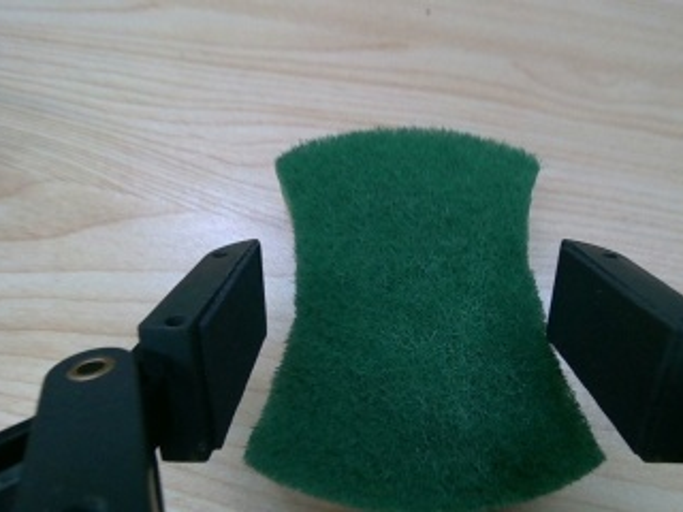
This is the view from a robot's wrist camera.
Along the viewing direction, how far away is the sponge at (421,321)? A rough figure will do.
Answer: 91 millimeters.
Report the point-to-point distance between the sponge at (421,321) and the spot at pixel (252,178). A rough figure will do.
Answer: 97 millimeters.
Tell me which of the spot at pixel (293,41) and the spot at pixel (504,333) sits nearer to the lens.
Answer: The spot at pixel (504,333).
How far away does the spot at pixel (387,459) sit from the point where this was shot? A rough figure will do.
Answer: 81 millimeters.
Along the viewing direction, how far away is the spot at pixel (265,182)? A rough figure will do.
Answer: 165 millimeters.
